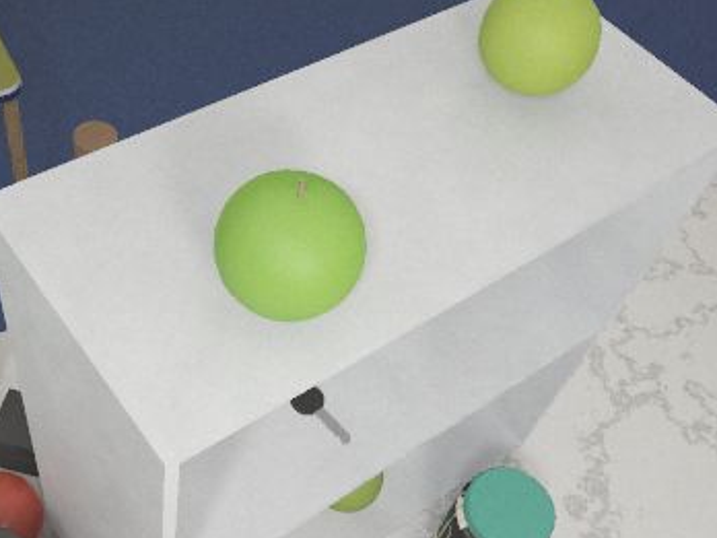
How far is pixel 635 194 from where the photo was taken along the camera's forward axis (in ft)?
1.76

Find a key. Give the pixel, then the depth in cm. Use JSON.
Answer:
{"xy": [316, 407], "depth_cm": 63.2}

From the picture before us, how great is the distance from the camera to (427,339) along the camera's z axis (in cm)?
69.2

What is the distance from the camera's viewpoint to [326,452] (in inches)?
24.24

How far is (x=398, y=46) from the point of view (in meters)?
0.58

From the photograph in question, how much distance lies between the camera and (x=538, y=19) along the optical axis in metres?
0.53

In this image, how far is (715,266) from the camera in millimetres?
1087

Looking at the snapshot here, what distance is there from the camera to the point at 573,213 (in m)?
0.52
